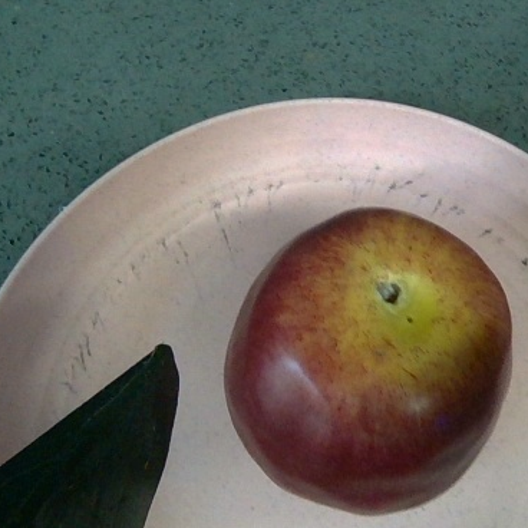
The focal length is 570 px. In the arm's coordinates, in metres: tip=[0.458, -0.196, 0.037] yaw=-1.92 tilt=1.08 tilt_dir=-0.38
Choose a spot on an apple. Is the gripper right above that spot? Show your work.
Apple: at (369, 362)
Going straight down, the gripper lands at: (383, 406)
Gap right in the picture: about -0.003 m
Gap up in the picture: about 0.008 m
Picture right, in the arm's axes = (cos(yaw), sin(yaw)) = (cos(-1.92), sin(-1.92)) = (-0.342, -0.940)
Picture up, in the arm's axes = (-sin(yaw), cos(yaw)) = (0.940, -0.342)
Move = gap right * picture right + gap up * picture up = -0.003 * (-0.342, -0.940) + 0.008 * (0.940, -0.342) = (0.009, 0.000) m
Goal = tip + move = (0.458, -0.196) + (0.009, 0.000) = (0.467, -0.196) m
Length of the move = sqrt(0.009^2 + 0.000^2) = 0.009 m
Lined up (within 0.02 m)? 0.009 < 0.02, so yes
